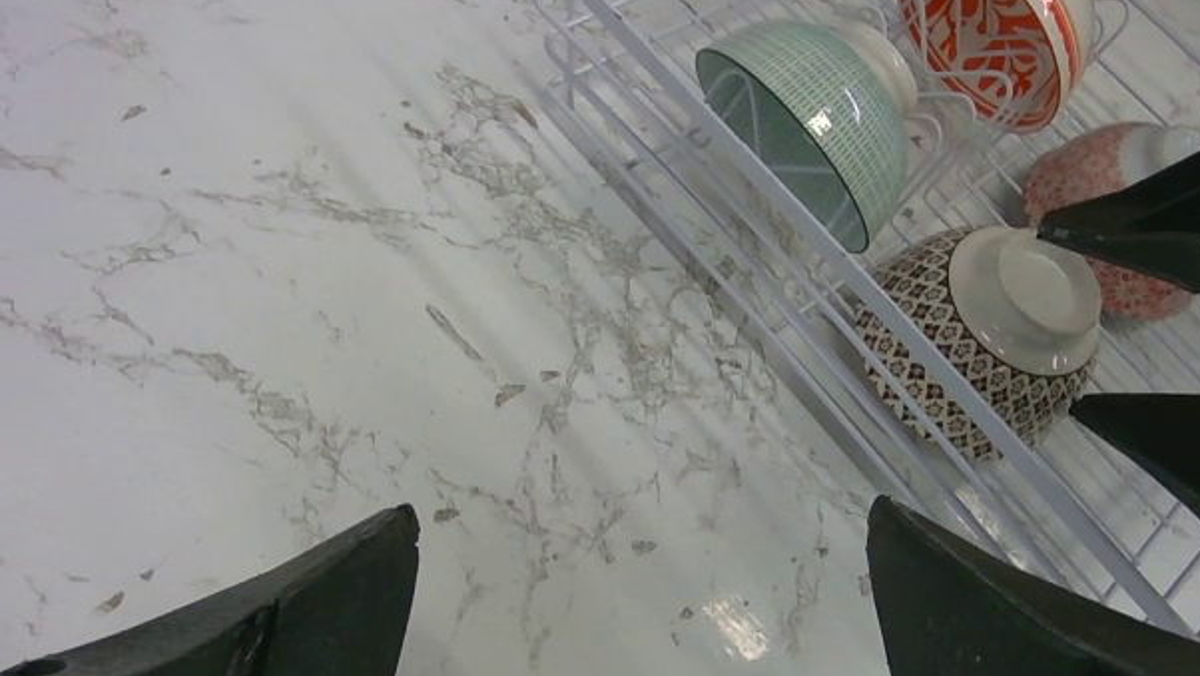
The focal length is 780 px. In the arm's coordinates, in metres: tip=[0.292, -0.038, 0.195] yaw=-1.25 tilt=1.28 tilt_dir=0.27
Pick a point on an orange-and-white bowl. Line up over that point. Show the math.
Orange-and-white bowl: pixel (989, 8)
Spot straight below the gripper: (577, 648)
Gap right in the image ≈ 0.207 m
Gap up in the image ≈ 0.326 m
Image right, in the arm's axes = (cos(yaw), sin(yaw)) = (cos(-1.25), sin(-1.25)) = (0.315, -0.949)
Image up, in the arm's axes = (-sin(yaw), cos(yaw)) = (0.949, 0.315)
Move = gap right * image right + gap up * image up = 0.207 * (0.315, -0.949) + 0.326 * (0.949, 0.315) = (0.375, -0.094) m
New position = tip + move = (0.292, -0.038) + (0.375, -0.094) = (0.667, -0.132) m
Distance to move = sqrt(0.375^2 + (-0.094)^2) = 0.387 m
Lined up before the move (within 0.02 m)? 0.387 >= 0.02, so no
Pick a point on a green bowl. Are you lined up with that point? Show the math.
Green bowl: pixel (794, 92)
Spot straight below the gripper: (577, 648)
Gap right in the image ≈ 0.067 m
Gap up in the image ≈ 0.187 m
Image right, in the arm's axes = (cos(yaw), sin(yaw)) = (cos(-1.25), sin(-1.25)) = (0.315, -0.949)
Image up, in the arm's axes = (-sin(yaw), cos(yaw)) = (0.949, 0.315)
Move = gap right * image right + gap up * image up = 0.067 * (0.315, -0.949) + 0.187 * (0.949, 0.315) = (0.199, -0.005) m
New position = tip + move = (0.292, -0.038) + (0.199, -0.005) = (0.491, -0.043) m
Distance to move = sqrt(0.199^2 + (-0.005)^2) = 0.199 m
Lined up (within 0.02 m)? 0.199 >= 0.02, so no
